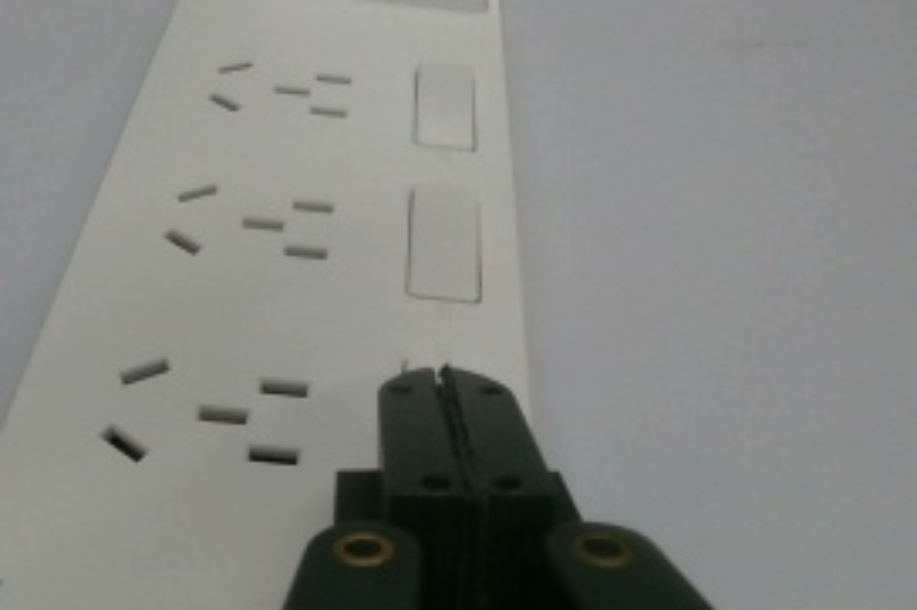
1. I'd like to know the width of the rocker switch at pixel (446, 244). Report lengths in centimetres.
1.4
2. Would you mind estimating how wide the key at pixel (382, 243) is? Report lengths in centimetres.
not visible
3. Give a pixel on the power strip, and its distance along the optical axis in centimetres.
(207, 342), 12.7 cm
